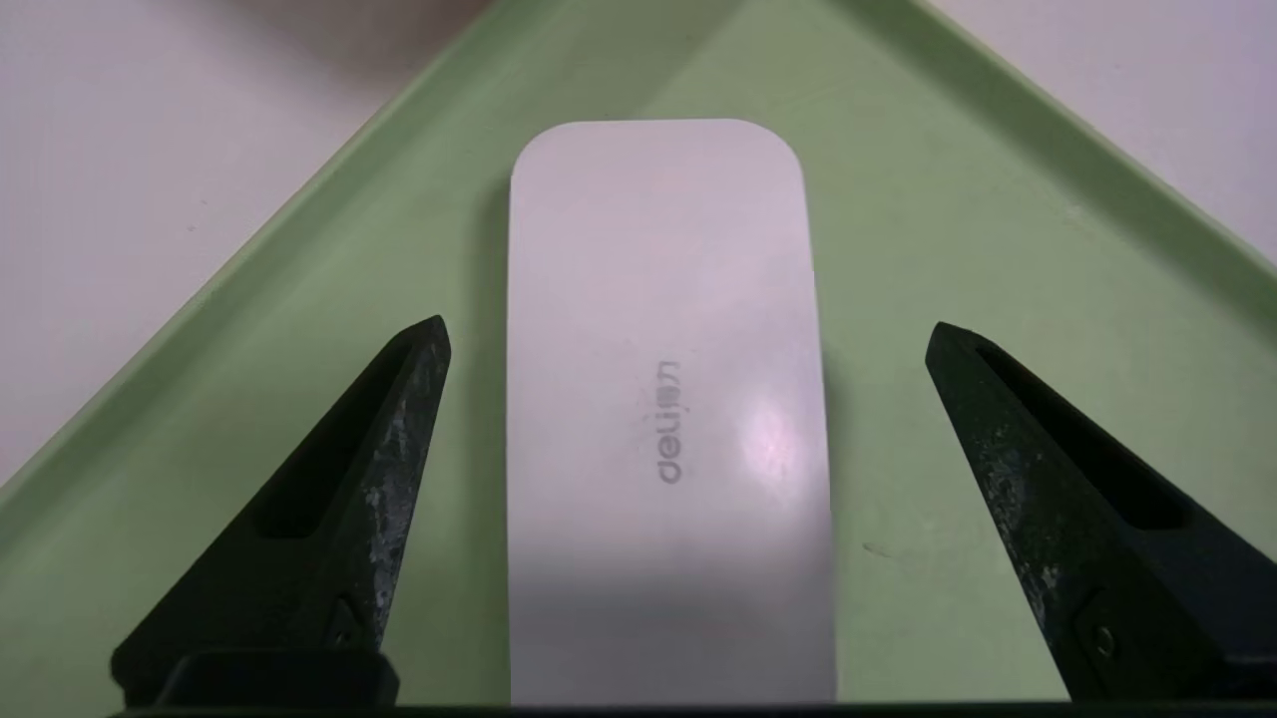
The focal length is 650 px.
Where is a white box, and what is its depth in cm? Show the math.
Pixel: (667, 298)
Endpoints: (507, 415), (825, 409)
Size in pixels = √((825 - 507)² + (415 - 409)²) = 318 px
True size ≈ 6.0 cm
Depth = focal length · true size / size in pixels = 650 · 6.0 / 318 = 12.3 cm
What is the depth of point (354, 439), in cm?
9.0
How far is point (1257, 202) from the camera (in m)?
0.16
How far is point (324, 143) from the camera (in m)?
0.16
